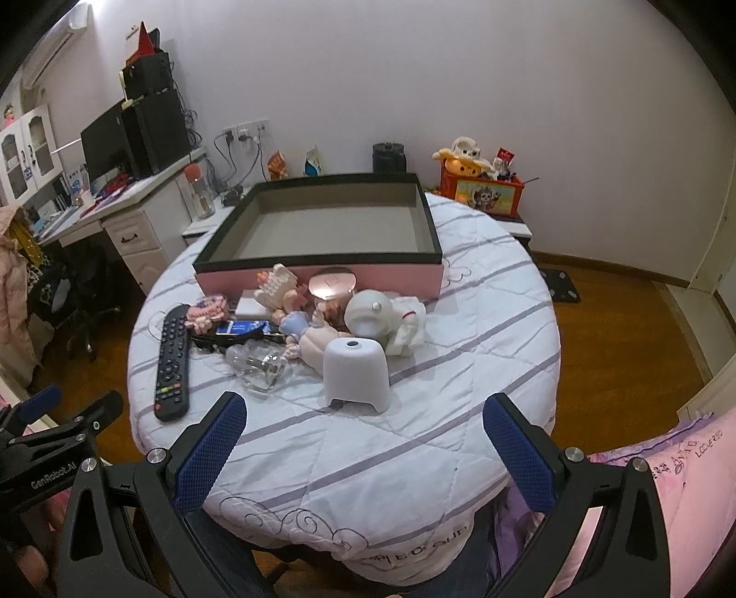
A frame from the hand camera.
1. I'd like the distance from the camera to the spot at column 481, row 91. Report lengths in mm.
838 millimetres
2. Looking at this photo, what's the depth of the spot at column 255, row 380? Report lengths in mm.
246 millimetres
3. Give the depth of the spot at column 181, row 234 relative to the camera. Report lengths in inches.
40.5 inches
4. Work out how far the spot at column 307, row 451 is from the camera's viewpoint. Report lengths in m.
0.198 metres
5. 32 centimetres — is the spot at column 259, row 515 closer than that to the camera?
yes
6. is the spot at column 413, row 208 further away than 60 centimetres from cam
no
